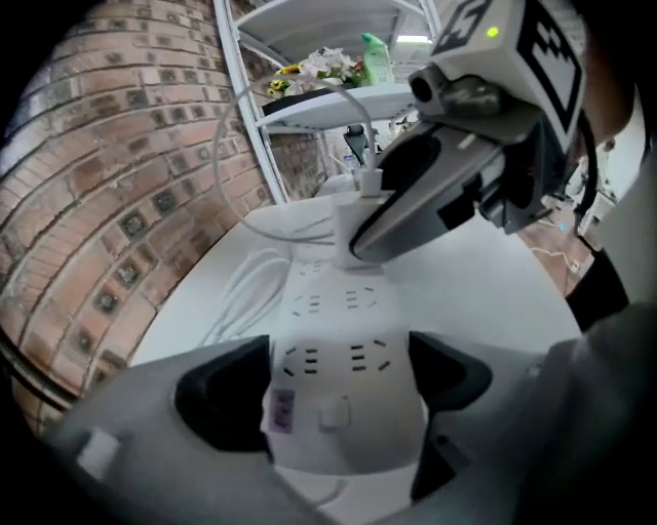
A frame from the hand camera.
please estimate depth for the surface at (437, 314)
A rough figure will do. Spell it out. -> one hundred seventeen millimetres
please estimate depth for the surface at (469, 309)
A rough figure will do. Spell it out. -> one hundred eleven millimetres
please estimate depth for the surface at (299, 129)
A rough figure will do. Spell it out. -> six hundred forty-two millimetres
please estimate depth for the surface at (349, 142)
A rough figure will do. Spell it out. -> one thousand four hundred forty-five millimetres
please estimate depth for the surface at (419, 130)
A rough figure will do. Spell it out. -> eighty-three millimetres
